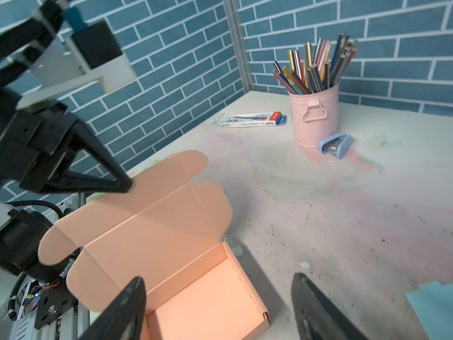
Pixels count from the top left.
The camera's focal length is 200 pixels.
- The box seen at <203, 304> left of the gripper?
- yes
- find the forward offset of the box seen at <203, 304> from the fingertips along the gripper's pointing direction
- Something like 110 millimetres.
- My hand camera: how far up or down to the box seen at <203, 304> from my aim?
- Shift 195 millimetres down to line up.
